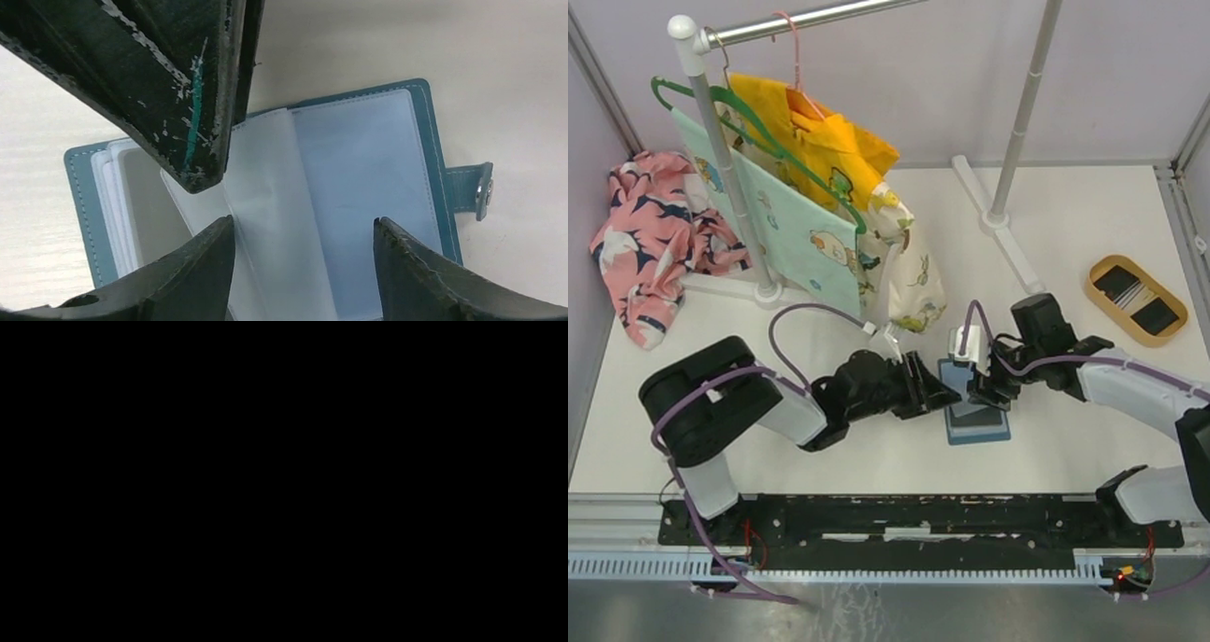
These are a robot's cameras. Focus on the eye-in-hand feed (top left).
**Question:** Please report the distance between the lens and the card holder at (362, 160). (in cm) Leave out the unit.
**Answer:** 17.9

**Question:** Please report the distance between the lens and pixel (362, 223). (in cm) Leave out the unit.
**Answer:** 17.9

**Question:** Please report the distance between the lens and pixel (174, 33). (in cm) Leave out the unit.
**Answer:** 9.7

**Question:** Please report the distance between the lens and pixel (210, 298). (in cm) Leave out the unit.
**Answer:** 11.0

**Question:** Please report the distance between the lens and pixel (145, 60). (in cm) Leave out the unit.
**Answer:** 10.1

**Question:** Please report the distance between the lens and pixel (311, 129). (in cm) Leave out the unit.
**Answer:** 17.8

